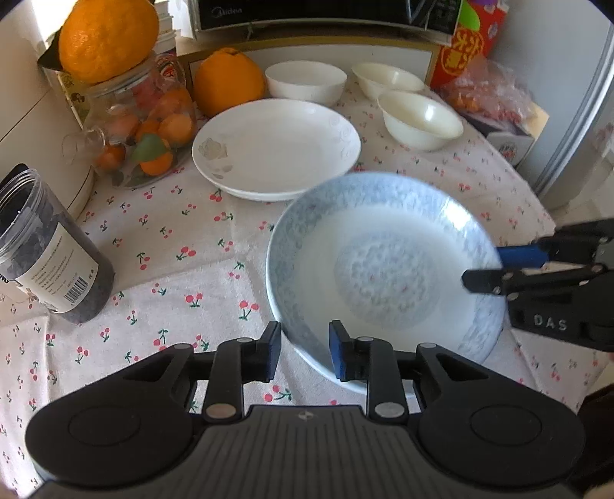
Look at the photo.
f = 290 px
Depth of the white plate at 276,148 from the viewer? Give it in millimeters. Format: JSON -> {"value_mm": 305}
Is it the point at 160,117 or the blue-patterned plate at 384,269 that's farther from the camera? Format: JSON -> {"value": "point at 160,117"}
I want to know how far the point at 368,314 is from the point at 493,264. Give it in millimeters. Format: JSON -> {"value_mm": 103}
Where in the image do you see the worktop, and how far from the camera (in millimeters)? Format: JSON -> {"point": [173, 238], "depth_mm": 235}
